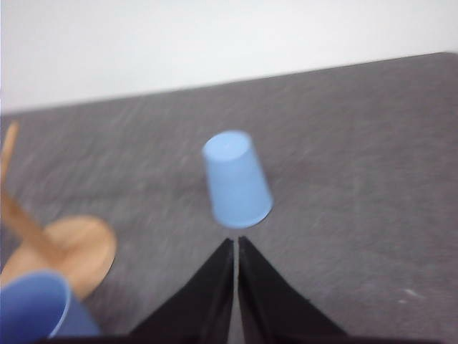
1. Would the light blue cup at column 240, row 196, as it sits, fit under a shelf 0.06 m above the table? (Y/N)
N.
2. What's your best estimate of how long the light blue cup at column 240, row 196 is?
0.126 m.
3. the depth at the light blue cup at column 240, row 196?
0.398 m.
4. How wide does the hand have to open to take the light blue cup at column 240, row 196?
0.071 m.
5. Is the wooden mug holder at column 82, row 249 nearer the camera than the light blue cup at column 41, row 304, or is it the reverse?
The light blue cup.
